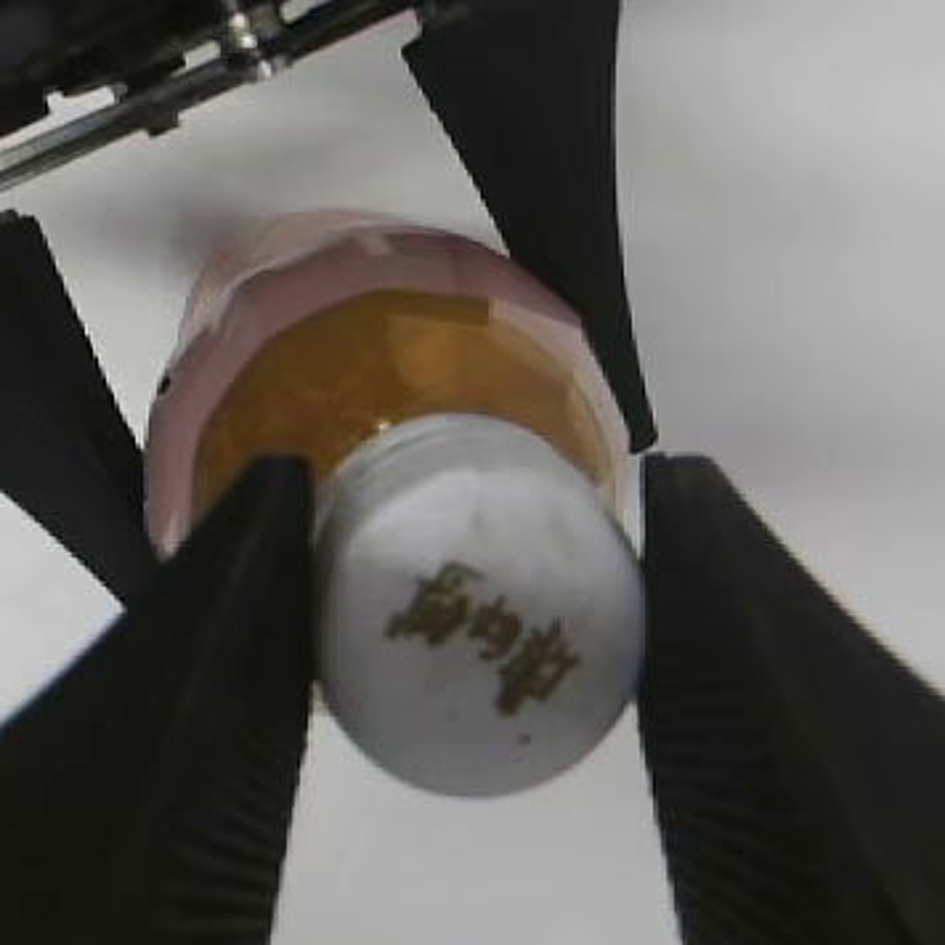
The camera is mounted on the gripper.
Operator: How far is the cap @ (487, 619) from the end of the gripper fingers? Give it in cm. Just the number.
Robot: 1.4
